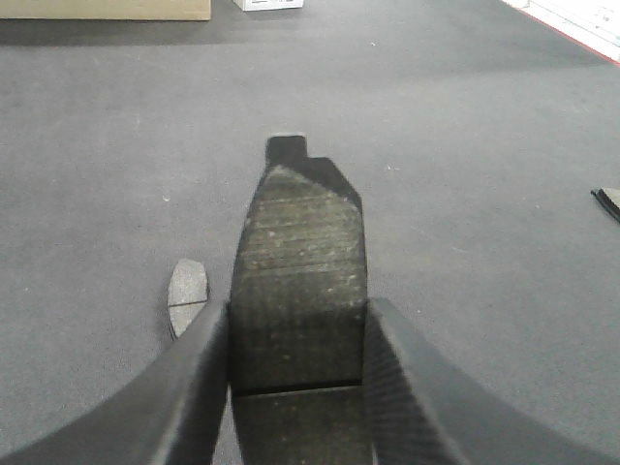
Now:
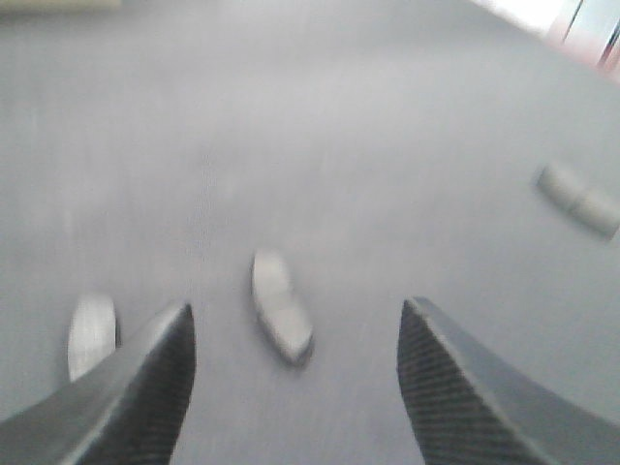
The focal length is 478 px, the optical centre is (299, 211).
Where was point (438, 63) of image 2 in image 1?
[502, 80]
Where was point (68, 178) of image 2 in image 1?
[165, 165]
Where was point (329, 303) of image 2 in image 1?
[389, 286]
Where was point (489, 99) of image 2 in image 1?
[551, 116]
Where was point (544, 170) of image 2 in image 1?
[601, 185]
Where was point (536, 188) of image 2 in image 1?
[592, 201]
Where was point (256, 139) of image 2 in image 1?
[326, 141]
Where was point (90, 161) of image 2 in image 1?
[183, 152]
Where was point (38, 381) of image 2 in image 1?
[144, 324]
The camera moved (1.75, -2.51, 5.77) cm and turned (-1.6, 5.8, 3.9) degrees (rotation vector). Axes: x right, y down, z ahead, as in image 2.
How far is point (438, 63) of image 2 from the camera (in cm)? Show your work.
Match in image 1: (502, 80)
Lens distortion: small
Without the rotation = (502, 80) rotated by (1.6, -5.8, -3.9) degrees = (439, 59)
Shift in y = 59 − 63 = -4 px, too small to triangulate
Depth by eye ≈ 81.3 cm
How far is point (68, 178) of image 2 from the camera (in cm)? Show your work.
Match in image 1: (165, 165)
Lens distortion: small
Without the rotation = (165, 165) rotated by (1.6, -5.8, -3.9) degrees = (107, 161)
Shift in x = 107 − 68 = 39 px
Pixels from centre = 107 − 299 = -192 px
Depth = (focal length × move right − pixels from centre × move ahead) ÷ shift = (478 × 1.75 − (-192) × 5.77) ÷ 39 = (836.5 − (-1107.84)) ÷ 39 = 1944.34 ÷ 39 = 49.9 cm
